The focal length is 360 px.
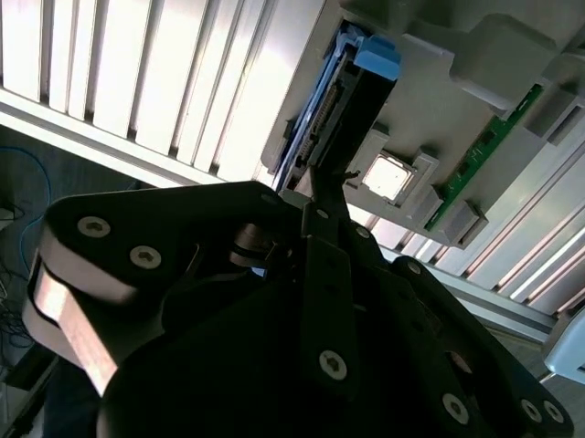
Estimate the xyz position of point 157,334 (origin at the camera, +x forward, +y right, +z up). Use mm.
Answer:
(69, -26, -23)

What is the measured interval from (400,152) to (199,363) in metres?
0.28

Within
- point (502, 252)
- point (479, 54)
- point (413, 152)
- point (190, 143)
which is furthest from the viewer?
point (502, 252)

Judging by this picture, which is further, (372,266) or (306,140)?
(306,140)

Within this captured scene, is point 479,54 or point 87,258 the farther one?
point 479,54

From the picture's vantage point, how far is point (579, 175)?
30.3 cm

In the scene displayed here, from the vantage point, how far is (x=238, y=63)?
284mm

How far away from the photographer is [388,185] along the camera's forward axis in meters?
0.31

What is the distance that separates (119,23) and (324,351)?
0.30m

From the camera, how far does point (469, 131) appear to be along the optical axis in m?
0.29

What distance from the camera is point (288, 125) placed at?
0.957ft

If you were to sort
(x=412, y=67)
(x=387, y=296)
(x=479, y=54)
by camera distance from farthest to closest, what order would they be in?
(x=412, y=67) → (x=479, y=54) → (x=387, y=296)

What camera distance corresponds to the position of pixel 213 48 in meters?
0.28

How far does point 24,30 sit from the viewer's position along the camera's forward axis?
0.28m

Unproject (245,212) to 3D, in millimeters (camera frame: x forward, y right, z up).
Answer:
(104, -13, 1)

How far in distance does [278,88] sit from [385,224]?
0.525ft

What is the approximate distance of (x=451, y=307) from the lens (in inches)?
4.20

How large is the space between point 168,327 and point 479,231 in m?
0.30

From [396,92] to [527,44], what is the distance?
0.15m

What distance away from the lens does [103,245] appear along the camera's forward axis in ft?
0.24

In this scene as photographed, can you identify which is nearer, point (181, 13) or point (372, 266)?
point (372, 266)

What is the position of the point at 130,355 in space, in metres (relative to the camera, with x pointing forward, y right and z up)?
(0.062, -0.028, -0.024)

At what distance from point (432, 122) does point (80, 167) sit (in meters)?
1.31
